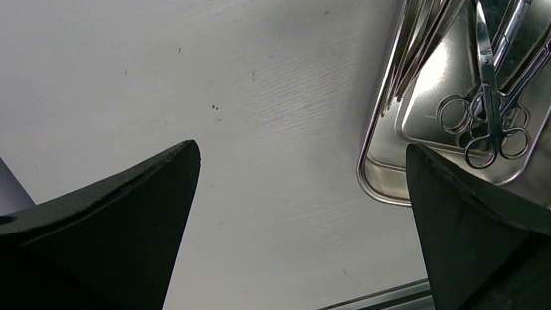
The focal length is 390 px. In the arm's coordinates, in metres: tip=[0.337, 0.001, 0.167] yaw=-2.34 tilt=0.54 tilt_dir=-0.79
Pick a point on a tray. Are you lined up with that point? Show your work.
Tray: at (383, 161)
Going straight down, the gripper lands at: (310, 61)
Gap right in the image ~ 0.059 m
Gap up in the image ~ -0.084 m
Image right, in the arm's axes = (cos(yaw), sin(yaw)) = (cos(-2.34), sin(-2.34)) = (-0.696, -0.718)
Image up, in the arm's axes = (-sin(yaw), cos(yaw)) = (0.718, -0.696)
Move = gap right * image right + gap up * image up = 0.059 * (-0.696, -0.718) + (-0.084) * (0.718, -0.696) = (-0.101, 0.016) m
Goal = tip + move = (0.337, 0.001) + (-0.101, 0.016) = (0.236, 0.017) m
Length of the move = sqrt((-0.101)**2 + 0.016**2) = 0.102 m
Lined up (within 0.02 m)? 0.102 >= 0.02, so no
